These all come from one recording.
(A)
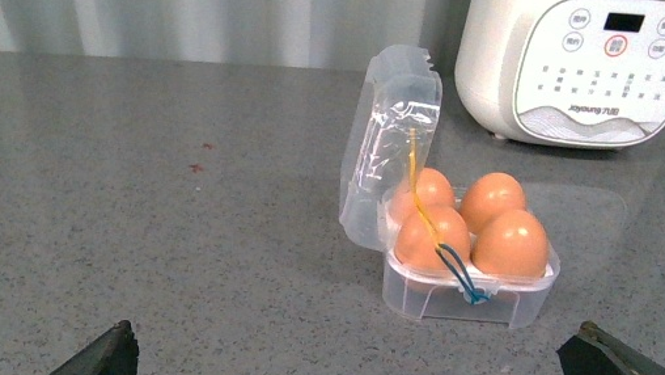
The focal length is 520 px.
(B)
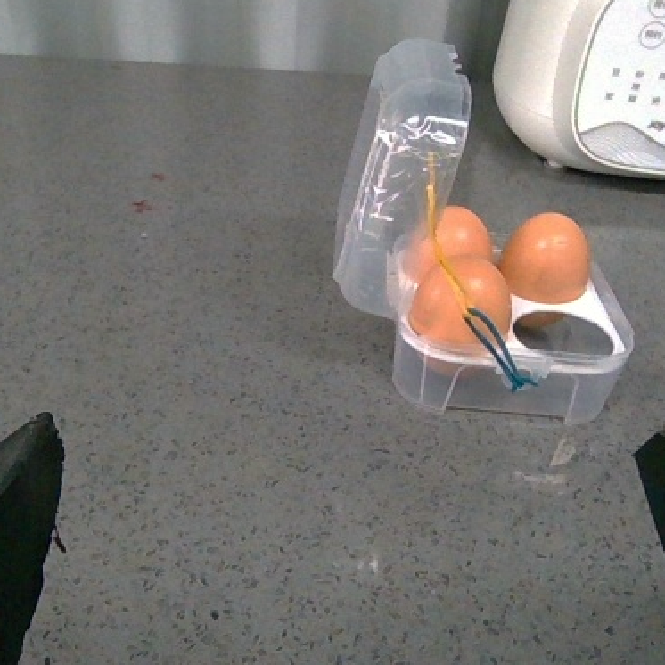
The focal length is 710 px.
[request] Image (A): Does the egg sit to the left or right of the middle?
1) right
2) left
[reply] 1)
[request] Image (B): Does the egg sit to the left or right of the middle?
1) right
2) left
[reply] 1)
